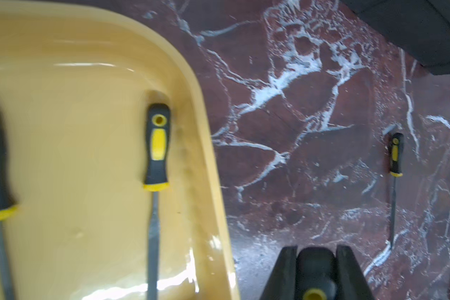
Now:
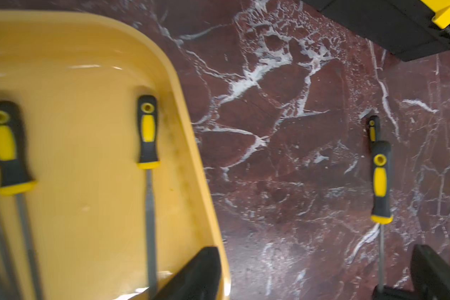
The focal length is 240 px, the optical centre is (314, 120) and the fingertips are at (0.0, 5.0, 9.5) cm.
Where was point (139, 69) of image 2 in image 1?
[151, 71]
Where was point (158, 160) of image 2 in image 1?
[167, 180]
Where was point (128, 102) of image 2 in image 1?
[136, 110]
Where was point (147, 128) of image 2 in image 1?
[157, 144]
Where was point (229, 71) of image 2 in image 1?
[253, 77]
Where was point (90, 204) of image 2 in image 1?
[85, 230]
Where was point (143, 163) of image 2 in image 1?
[149, 184]
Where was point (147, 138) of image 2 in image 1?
[156, 156]
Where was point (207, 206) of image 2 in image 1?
[221, 235]
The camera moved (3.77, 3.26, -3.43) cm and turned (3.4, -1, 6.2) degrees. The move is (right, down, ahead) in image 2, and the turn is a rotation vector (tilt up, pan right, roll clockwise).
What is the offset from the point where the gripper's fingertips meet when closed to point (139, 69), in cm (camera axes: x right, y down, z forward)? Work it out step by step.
In image 1: (151, 71)
Lens distortion: small
With the camera's turn undone = (151, 71) rotated by (-3.4, 1, -6.2) degrees = (155, 103)
Shift in y = 103 - 69 = 34 px
Pixels from centre = 103 - 120 = -17 px
Depth = (focal length * move down - pixels from centre * move ahead) / shift = (240 * 3.26 - (-17) * (-3.43)) / 34 = (782.4 - 58.31) / 34 = 724.09 / 34 = 21.3 cm
Right of the camera: about -15.7 cm
Down from the camera: about -4.3 cm
Offset = (right, down, depth) - fingertips = (-15.7, -4.3, 21.3) - (0.0, 5.0, 9.5) = (-15.7, -9.3, 11.8) cm
Between the fingers? no
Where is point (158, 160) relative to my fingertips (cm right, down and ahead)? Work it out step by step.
In image 1: (167, 180)
Lens distortion: small
With the camera's turn undone = (167, 180) rotated by (-3.4, 1, -6.2) degrees = (178, 210)
Shift in y = 210 - 160 = 50 px
Pixels from centre = 210 - 120 = 90 px
Depth = (focal length * move down - pixels from centre * move ahead) / shift = (240 * 3.26 - 90 * (-3.43)) / 50 = (782.4 - (-308.7)) / 50 = 1091.1 / 50 = 21.8 cm
Right of the camera: about -14.2 cm
Down from the camera: about 3.4 cm
Offset = (right, down, depth) - fingertips = (-14.2, 3.4, 21.8) - (0.0, 5.0, 9.5) = (-14.2, -1.6, 12.3) cm
Between the fingers? no
